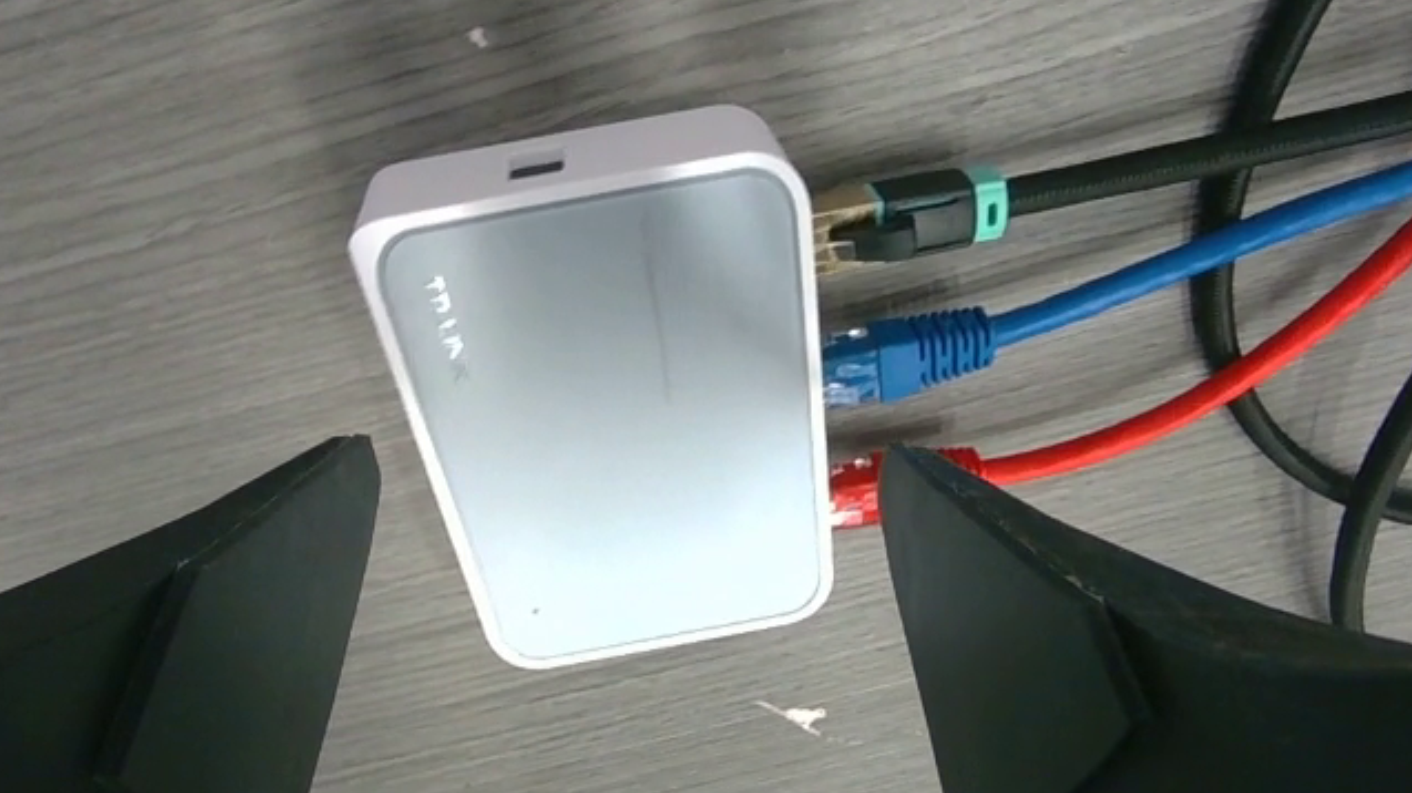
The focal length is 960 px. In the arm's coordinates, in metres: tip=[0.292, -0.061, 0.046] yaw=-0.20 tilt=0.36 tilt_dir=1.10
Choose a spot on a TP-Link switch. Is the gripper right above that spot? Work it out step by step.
TP-Link switch: at (590, 293)
Where the gripper would land: (615, 404)
Offset right in the image ~ -0.003 m
Offset up in the image ~ 0.022 m
Image right, in the arm's axes = (cos(yaw), sin(yaw)) = (cos(-0.20), sin(-0.20)) = (0.980, -0.199)
Image up, in the arm's axes = (-sin(yaw), cos(yaw)) = (0.199, 0.980)
Move = offset right * image right + offset up * image up = -0.003 * (0.980, -0.199) + 0.022 * (0.199, 0.980) = (0.001, 0.022) m
Target = tip + move = (0.292, -0.061) + (0.001, 0.022) = (0.293, -0.039) m
Distance to move = sqrt(0.001**2 + 0.022**2) = 0.022 m
Lined up (within 0.02 m)? 0.022 >= 0.02, so no
